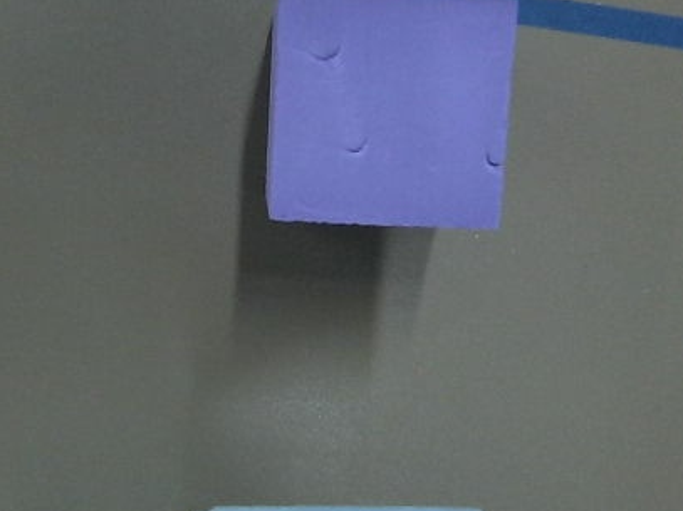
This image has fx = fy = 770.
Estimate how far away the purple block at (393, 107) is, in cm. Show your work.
True size ≈ 5.8 cm
Opposite edges: (271, 101), (505, 114)
Apparent size = sqrt((505 - 271)^2 + (114 - 101)^2) = 234 px
Depth = focal length * true size / apparent size = 770 * 5.8 / 234 = 19.1 cm
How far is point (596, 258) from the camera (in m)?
0.263
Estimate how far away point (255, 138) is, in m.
0.247
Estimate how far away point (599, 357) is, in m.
0.270
